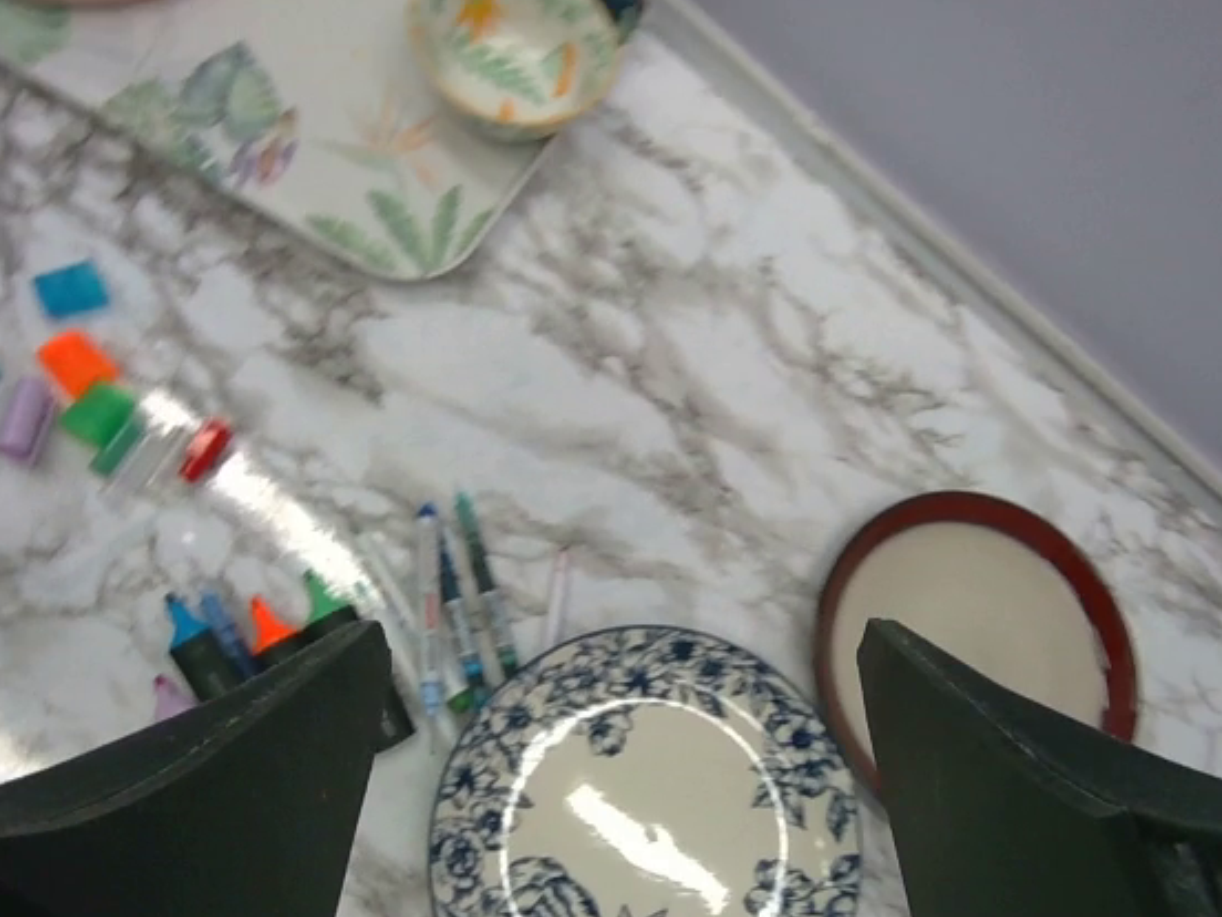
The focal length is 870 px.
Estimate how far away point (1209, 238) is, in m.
0.491
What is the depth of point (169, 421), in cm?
45.8
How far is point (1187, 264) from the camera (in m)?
0.513
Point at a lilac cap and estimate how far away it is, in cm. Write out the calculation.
Pixel: (23, 433)
Edges: (13, 458), (42, 379)
Size in pixels = √((42 - 13)² + (458 - 379)²) = 84 px
True size ≈ 4.2 cm
Depth = focal length · true size / size in pixels = 870 · 4.2 / 84 = 43.5 cm
